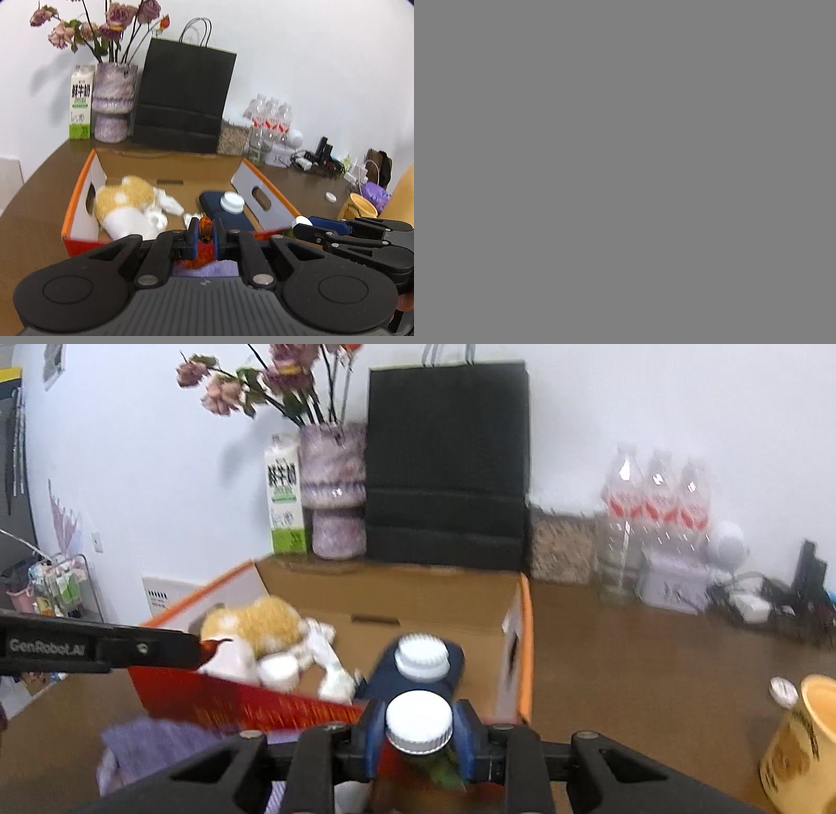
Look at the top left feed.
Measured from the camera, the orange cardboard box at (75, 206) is 7.8 inches away.
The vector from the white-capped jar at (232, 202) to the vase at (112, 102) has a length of 16.6 inches.
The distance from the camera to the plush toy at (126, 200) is 10.1 inches.
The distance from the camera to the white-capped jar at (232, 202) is 12.7 inches.
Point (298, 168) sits 28.1 inches from the camera.
